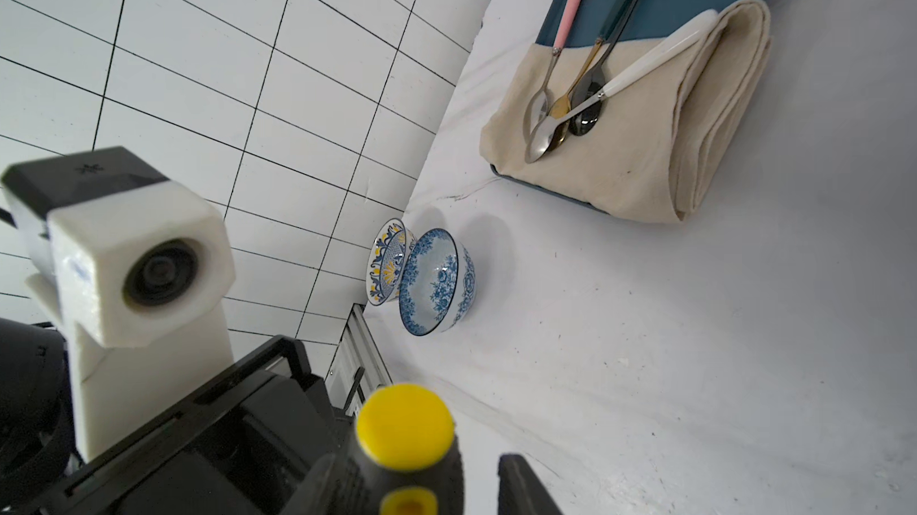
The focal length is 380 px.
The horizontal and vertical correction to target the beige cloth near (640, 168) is 15.9cm to the right and 1.9cm up.
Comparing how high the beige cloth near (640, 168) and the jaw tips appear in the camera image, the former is higher.
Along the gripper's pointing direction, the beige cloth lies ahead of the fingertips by 21.6cm.
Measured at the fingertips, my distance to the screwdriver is 2.7cm.
